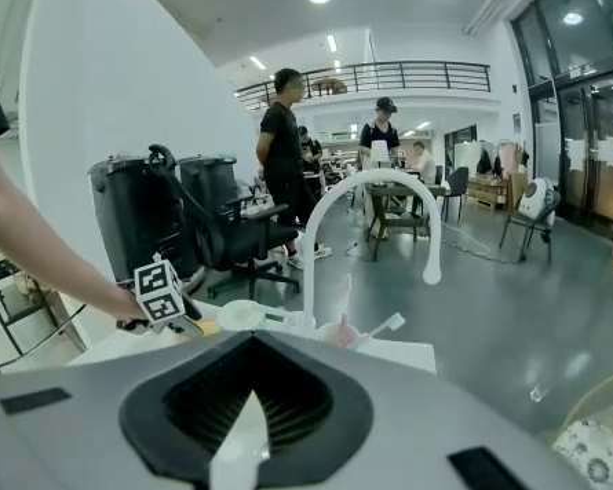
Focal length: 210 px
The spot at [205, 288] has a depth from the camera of five feet.
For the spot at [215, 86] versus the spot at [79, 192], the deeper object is the spot at [215, 86].
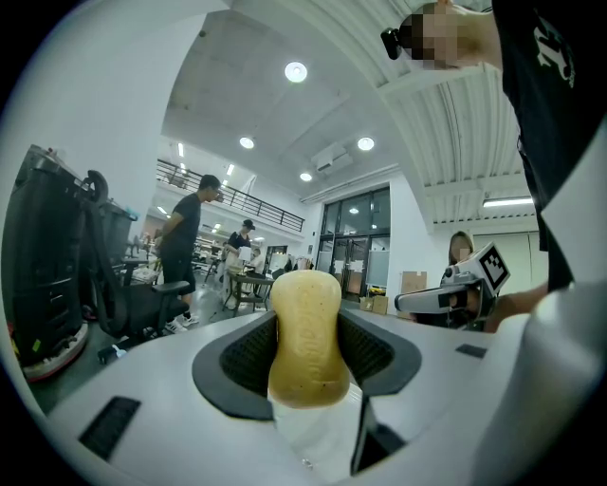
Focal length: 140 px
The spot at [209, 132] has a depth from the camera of fourteen feet.
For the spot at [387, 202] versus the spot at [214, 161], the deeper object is the spot at [214, 161].
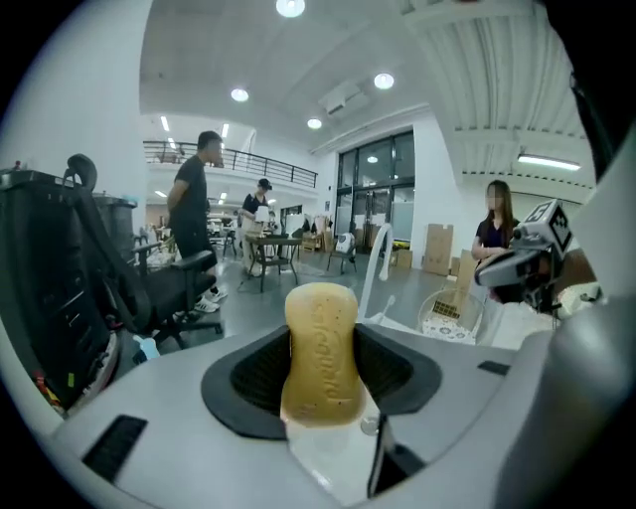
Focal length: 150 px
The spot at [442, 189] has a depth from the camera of ten feet.
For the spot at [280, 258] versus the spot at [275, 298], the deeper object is the spot at [280, 258].
